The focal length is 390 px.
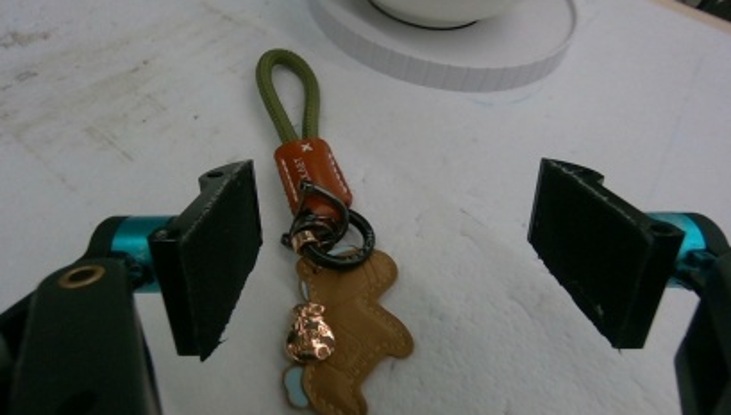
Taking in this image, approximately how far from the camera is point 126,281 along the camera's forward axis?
6.5 cm

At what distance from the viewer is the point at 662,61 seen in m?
0.246

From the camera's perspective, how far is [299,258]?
141 millimetres

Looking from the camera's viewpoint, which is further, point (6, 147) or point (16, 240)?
point (6, 147)

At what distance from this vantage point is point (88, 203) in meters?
0.143

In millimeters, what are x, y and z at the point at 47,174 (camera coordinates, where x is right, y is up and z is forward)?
(-123, 13, 148)

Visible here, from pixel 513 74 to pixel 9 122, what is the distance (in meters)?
0.234

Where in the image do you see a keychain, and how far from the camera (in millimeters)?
[320,260], 131 millimeters

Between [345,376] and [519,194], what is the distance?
10.7 cm

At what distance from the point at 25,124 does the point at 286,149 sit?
0.111 m

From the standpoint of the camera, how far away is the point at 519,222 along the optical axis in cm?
16.2

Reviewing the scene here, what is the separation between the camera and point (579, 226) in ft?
0.303

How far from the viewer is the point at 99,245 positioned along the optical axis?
8.0 cm

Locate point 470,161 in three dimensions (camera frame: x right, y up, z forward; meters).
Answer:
(0.048, 0.021, 0.178)

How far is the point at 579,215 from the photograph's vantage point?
92mm

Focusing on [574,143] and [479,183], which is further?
[574,143]

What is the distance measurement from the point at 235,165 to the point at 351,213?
2.18 inches

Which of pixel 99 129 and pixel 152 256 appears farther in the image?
pixel 99 129
